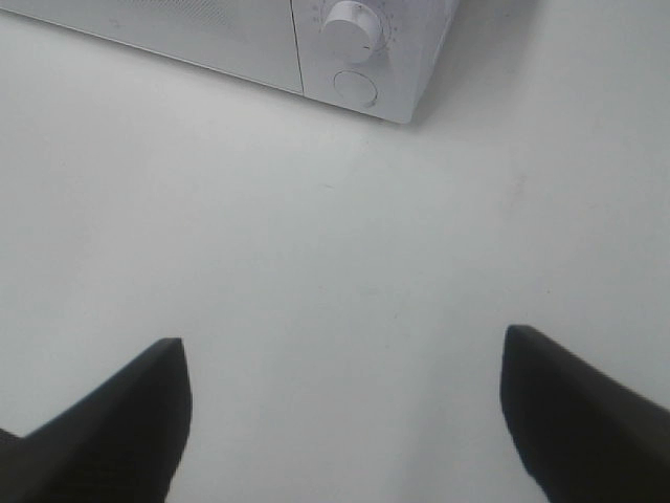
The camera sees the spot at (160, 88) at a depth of 44.8 centimetres.
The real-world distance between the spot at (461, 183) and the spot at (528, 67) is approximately 13.7 centimetres.
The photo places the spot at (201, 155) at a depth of 41.8 centimetres.
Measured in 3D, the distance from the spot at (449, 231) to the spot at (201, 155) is 20.3 centimetres.
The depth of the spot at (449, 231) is 39.2 centimetres.
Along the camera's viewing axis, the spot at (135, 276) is 38.0 centimetres out.
